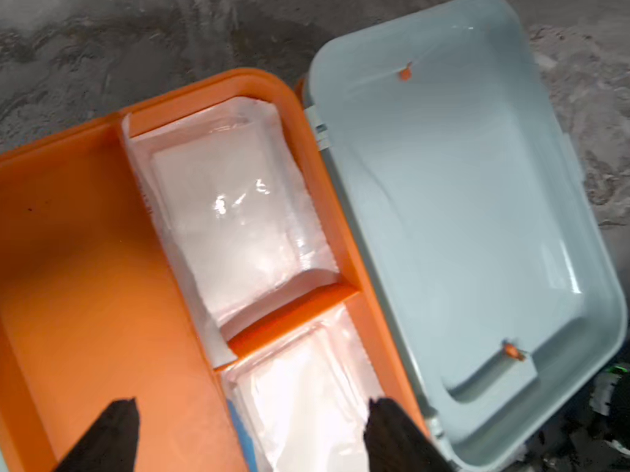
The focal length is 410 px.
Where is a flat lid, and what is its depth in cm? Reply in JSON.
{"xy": [460, 228], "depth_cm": 24.5}
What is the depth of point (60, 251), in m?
0.180
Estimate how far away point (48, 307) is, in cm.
17.7
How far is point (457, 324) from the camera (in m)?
0.235
